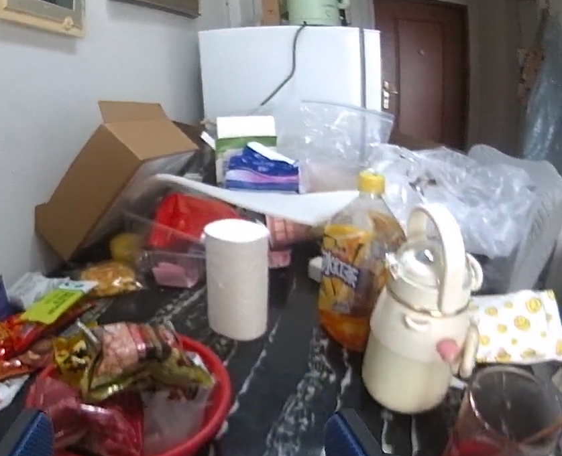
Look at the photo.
<question>Find a red basket and give the pixel.</question>
<answer>(208, 420)</answer>
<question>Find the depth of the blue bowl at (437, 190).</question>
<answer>There isn't a blue bowl in this view.</answer>
